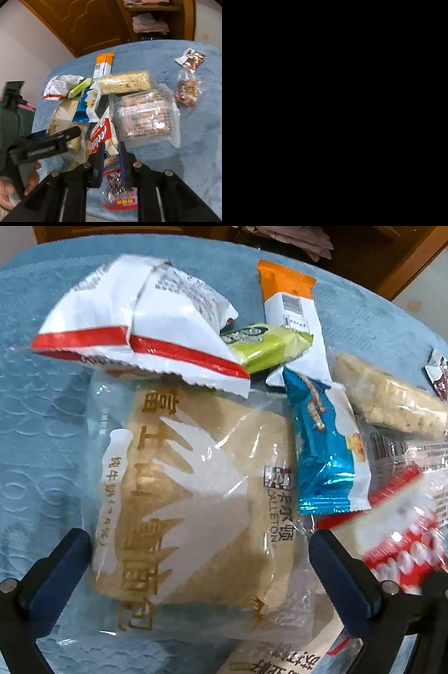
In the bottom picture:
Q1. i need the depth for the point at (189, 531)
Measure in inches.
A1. approximately 5.2 in

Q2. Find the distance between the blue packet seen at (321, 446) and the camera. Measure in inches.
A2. approximately 5.9 in

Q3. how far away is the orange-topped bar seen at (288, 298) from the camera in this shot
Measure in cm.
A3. approximately 20.5 cm

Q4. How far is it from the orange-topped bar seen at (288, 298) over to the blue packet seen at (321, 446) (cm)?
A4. approximately 14.8 cm

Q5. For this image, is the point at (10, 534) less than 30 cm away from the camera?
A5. yes

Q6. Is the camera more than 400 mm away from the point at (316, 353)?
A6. no

